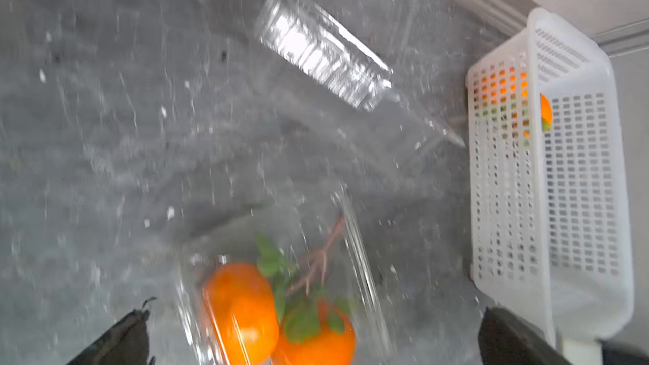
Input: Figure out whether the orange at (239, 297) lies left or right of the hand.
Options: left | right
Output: left
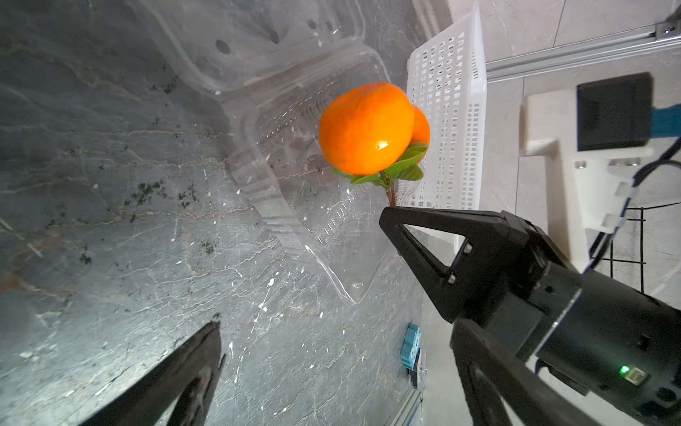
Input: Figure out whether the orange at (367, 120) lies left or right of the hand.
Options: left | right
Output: right
